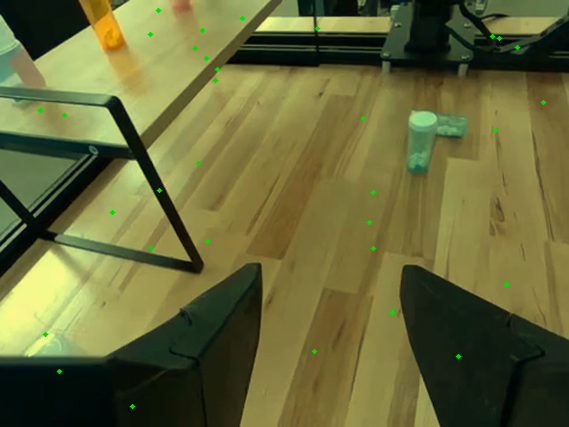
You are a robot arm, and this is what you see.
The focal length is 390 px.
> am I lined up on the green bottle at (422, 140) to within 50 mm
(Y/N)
N.
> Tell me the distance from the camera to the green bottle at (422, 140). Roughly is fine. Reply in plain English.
386 mm from the camera.
